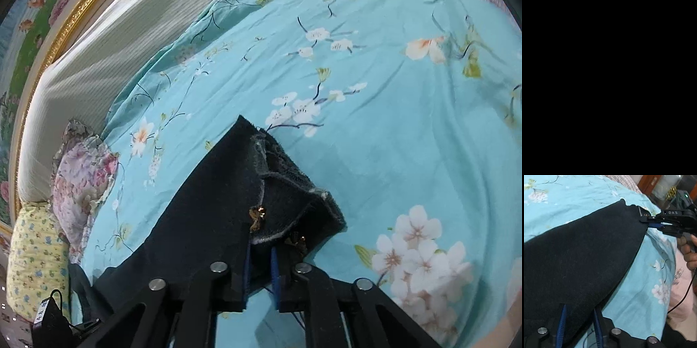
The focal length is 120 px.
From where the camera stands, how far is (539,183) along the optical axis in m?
0.266

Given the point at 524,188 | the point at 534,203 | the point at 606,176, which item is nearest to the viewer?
the point at 534,203

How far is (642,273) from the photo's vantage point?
223 millimetres

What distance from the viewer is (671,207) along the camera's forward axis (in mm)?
1870

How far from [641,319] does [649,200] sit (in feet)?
1.954

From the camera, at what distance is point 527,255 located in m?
0.116

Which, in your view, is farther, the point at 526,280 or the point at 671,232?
the point at 671,232

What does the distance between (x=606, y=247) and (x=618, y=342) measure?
15.2 cm

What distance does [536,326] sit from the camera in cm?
8.7

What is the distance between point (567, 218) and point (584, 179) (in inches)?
12.52

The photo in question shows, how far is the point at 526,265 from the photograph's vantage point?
0.364 feet

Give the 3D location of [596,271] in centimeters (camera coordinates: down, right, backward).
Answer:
(1.2, -1.8, -15.9)

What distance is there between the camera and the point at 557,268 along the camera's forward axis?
13.4cm

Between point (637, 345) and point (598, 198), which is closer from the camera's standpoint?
point (637, 345)

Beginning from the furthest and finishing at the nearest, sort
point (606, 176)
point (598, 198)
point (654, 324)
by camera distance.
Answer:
point (606, 176)
point (598, 198)
point (654, 324)

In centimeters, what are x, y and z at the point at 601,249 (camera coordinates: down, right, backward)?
(-1.9, -1.4, -18.8)

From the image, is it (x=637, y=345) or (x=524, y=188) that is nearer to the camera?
(x=637, y=345)

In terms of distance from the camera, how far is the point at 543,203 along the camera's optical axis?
8.78 inches

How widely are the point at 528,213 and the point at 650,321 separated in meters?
0.290

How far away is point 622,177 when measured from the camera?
1298 millimetres

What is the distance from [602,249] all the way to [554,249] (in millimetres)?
73

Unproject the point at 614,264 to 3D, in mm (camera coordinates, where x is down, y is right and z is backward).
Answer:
(4, 6, -182)

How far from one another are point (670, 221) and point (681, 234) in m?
0.041
